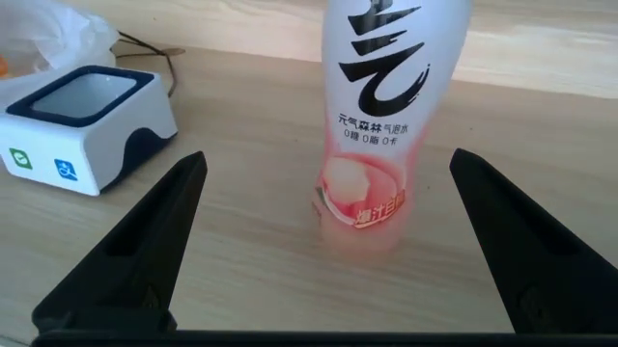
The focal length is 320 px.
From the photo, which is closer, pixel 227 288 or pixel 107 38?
pixel 227 288

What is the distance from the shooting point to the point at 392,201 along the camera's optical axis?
0.18 metres

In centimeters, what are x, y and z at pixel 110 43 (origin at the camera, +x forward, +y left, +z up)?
(42.9, 26.7, 17.5)

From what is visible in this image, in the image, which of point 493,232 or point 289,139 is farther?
point 289,139

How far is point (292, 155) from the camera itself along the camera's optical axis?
0.33m

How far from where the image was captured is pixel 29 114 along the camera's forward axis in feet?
0.85

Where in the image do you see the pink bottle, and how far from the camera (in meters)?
(386, 116), 0.149 meters

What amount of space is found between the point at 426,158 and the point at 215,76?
341mm

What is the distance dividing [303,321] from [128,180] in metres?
0.20

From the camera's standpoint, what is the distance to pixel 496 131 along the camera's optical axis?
1.242 feet

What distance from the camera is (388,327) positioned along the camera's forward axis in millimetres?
194

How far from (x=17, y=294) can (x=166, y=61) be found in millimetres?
439

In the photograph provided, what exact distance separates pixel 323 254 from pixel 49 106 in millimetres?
263

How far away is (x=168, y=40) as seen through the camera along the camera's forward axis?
62.1 cm

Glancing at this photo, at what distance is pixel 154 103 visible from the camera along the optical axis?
0.30m

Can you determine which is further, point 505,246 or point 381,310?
point 381,310

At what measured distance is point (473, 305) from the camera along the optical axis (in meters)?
0.21

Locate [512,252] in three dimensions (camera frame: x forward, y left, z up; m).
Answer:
(0.089, -0.057, -0.022)
